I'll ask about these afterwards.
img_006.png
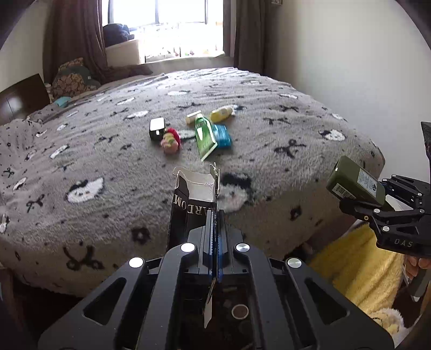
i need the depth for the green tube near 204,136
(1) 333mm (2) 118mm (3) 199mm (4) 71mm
1
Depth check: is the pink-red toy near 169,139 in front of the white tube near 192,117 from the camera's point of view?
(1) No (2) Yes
2
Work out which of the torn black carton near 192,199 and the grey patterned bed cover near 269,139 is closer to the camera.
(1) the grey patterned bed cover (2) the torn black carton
2
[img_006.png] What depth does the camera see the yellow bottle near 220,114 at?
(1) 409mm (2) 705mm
1
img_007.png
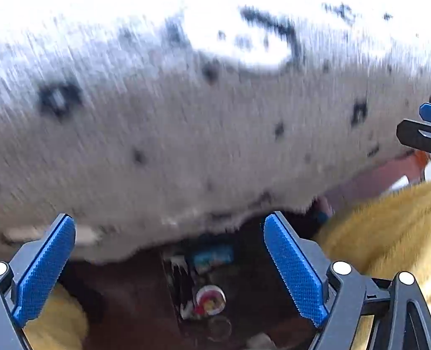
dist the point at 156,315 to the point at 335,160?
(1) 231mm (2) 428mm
2
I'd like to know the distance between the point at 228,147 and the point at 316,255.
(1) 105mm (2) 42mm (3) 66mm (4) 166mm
1
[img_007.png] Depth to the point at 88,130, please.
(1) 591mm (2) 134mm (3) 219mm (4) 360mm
2
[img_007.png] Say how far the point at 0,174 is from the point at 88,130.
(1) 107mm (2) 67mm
2
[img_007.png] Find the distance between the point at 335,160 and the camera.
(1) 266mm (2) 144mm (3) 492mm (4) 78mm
1
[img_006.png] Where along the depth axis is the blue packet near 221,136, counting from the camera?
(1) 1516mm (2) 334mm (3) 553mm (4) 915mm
2
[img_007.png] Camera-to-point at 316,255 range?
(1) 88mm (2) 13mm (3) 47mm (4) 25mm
1
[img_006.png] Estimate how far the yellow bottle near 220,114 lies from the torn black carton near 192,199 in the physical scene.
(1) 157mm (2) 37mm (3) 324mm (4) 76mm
3
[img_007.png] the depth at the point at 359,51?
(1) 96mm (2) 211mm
2
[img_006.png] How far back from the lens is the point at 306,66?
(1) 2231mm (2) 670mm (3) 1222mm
3
